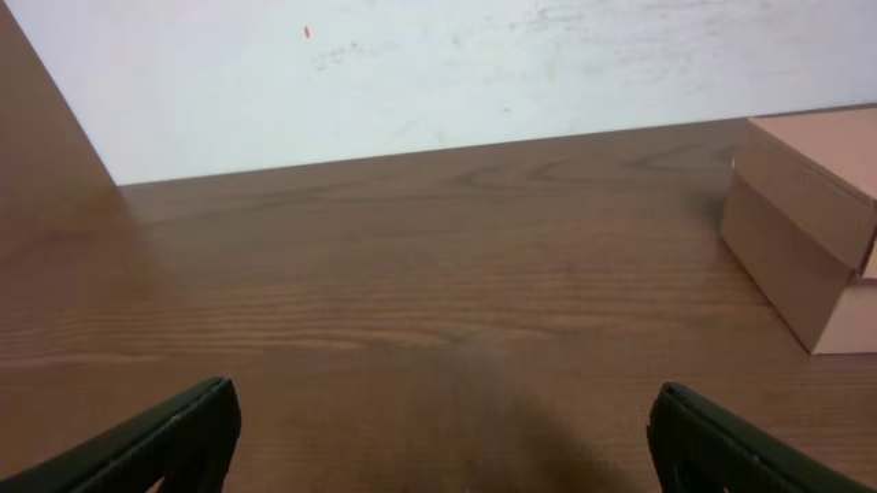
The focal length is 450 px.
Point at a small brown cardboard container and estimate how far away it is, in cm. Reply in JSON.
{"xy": [799, 225], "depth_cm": 26.6}
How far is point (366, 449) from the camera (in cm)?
25.2
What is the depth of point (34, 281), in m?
0.466
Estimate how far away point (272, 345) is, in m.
0.332
